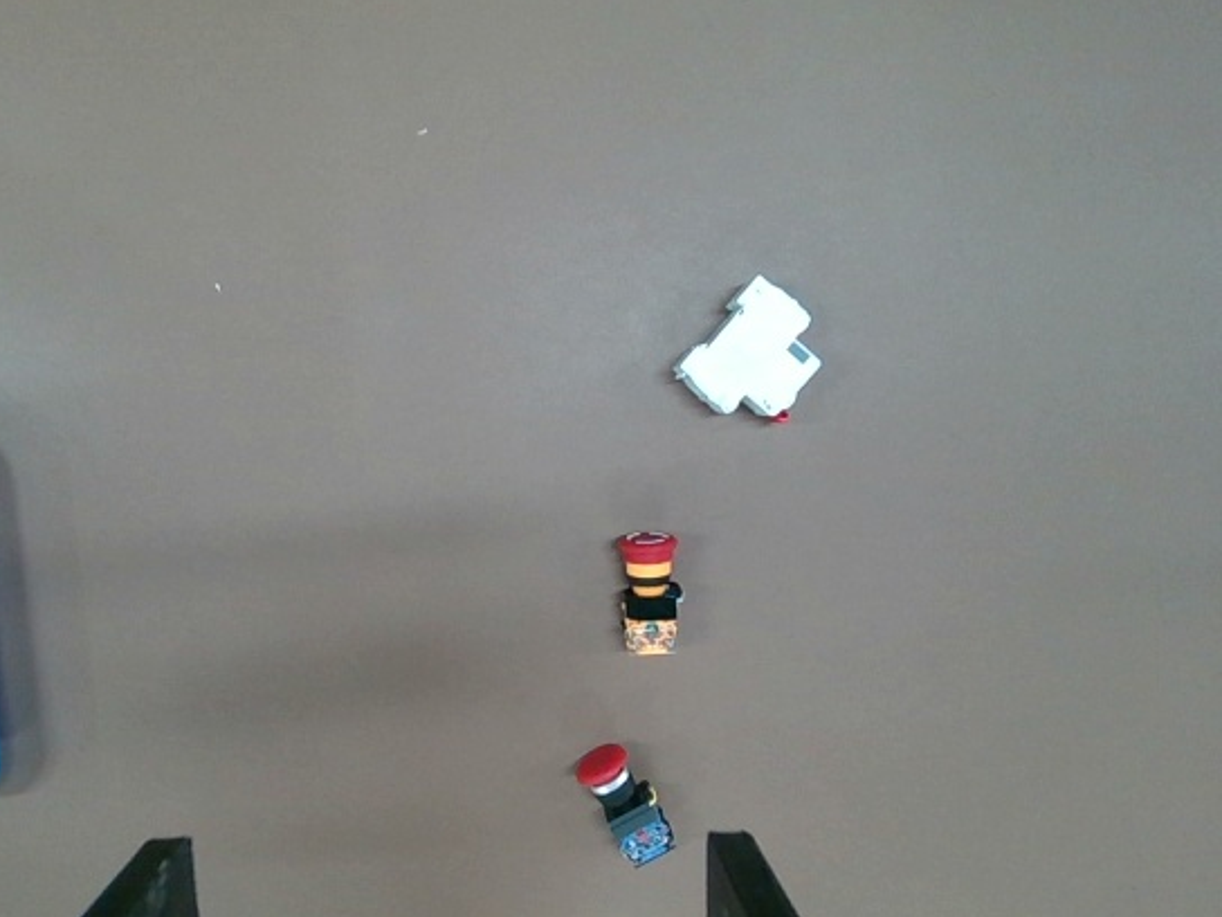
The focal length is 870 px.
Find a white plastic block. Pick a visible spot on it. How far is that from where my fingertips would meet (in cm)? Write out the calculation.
Where the fingertips would meet: at (451, 850), depth ≈ 16.4 cm
White plastic block: at (755, 367), depth ≈ 53.7 cm
Ahead = object depth - fingertip depth = 53.7 - 16.4 = 37.3 cm
Right of the fingertips ≈ 16.4 cm
Down from the fingertips ≈ -16.3 cm
Distance = √(ahead² + right² + down²) = √(37.3² + 16.4² + (-16.3)²) = 43.9 cm
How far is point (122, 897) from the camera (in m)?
0.13
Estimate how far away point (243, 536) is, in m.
0.60
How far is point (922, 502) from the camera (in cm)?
57.6
